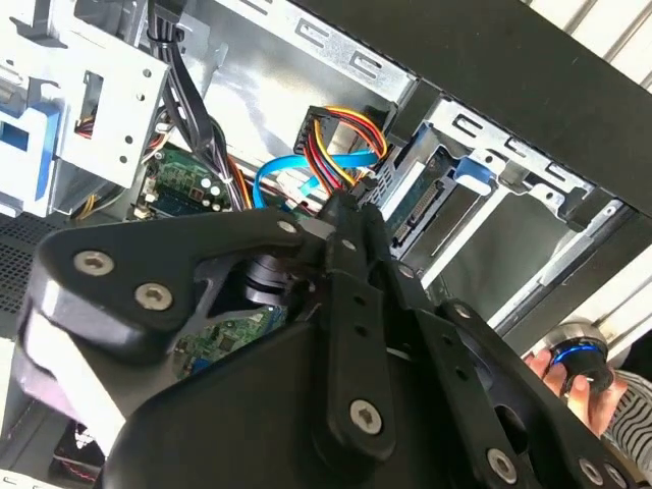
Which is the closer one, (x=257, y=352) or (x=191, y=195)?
(x=257, y=352)

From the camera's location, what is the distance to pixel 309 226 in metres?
0.121

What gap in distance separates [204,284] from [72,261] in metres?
0.029

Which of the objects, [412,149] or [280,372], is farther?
[412,149]

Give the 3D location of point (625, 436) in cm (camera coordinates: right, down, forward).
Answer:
(50.1, 32.3, 66.5)

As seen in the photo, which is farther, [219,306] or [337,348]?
[219,306]

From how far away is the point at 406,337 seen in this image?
0.333 ft

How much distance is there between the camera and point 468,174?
0.174m

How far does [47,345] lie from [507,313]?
0.668ft

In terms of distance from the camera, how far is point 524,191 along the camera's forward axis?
185 mm

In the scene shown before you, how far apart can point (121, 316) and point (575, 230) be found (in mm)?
187

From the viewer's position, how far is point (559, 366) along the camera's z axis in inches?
16.59

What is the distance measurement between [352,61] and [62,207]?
0.533 feet

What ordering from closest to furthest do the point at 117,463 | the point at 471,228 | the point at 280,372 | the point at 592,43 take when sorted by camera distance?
the point at 117,463 → the point at 280,372 → the point at 471,228 → the point at 592,43

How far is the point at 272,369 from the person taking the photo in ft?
0.238

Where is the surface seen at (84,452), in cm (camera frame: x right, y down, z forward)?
(-19.6, 17.2, 32.7)

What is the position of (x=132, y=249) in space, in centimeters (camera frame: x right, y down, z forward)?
(-3.7, 0.1, 7.8)

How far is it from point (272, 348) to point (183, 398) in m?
0.020

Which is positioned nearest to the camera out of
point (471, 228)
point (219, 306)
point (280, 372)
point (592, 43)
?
point (280, 372)

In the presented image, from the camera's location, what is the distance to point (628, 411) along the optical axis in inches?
26.25

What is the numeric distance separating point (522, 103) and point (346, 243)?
0.089m

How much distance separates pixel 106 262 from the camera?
72 millimetres

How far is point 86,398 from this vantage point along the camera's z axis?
63 mm
